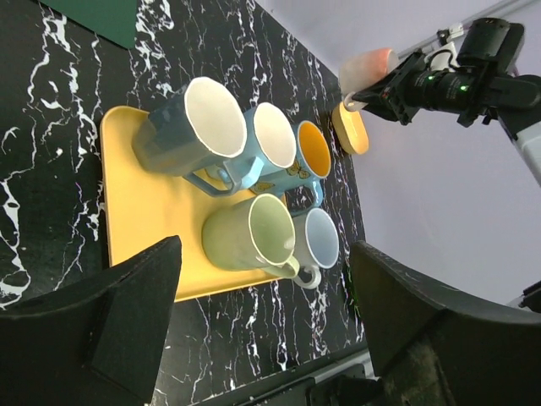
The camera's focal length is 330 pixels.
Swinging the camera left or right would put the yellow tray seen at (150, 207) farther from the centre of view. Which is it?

Right

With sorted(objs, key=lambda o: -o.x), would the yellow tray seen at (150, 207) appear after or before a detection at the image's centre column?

After

